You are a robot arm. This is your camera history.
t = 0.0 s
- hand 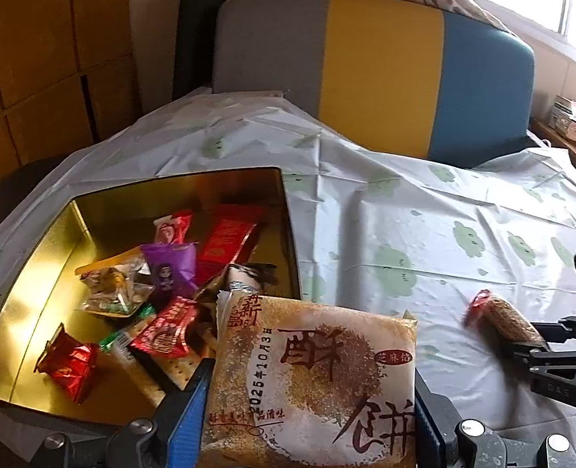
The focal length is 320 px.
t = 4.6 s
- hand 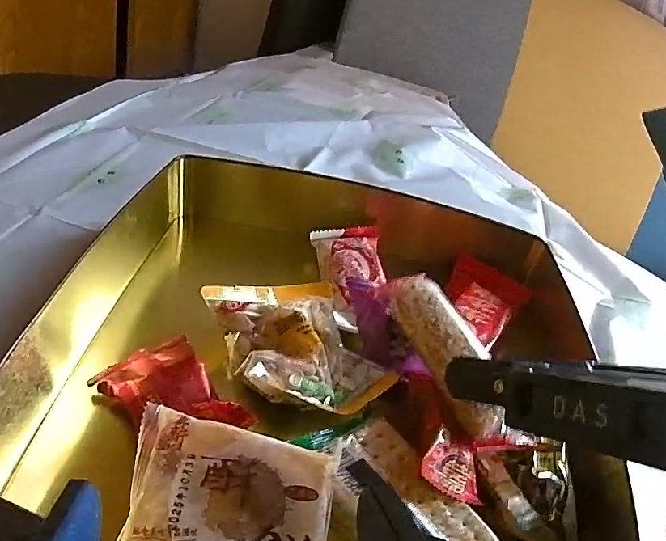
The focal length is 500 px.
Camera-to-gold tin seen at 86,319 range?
Roughly 0.234 m from the viewpoint.
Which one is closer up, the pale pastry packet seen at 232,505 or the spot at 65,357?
It looks like the pale pastry packet seen at 232,505 is nearer.
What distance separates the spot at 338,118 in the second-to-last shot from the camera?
About 0.973 m.
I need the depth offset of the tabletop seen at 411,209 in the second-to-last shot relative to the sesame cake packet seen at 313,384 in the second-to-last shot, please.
The tabletop seen at 411,209 in the second-to-last shot is 0.292 m farther back.
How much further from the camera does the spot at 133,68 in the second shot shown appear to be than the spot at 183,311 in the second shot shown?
Close to 0.836 m.
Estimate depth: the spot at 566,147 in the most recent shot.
The camera is 0.946 m from the spot at 566,147 in the most recent shot.
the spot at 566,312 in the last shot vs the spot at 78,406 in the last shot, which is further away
The spot at 566,312 in the last shot lies farther out.
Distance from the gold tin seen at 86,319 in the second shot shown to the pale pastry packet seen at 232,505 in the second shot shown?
0.135 m or so.
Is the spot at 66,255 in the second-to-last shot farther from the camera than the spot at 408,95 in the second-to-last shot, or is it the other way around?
That's the spot at 408,95 in the second-to-last shot.
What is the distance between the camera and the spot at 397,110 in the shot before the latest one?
The spot at 397,110 in the shot before the latest one sits about 0.923 m away.
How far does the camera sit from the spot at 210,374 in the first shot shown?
Around 0.095 m.
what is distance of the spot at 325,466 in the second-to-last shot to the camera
It's about 0.071 m away.
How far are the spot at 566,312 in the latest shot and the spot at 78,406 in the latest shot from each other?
The distance is about 0.284 m.
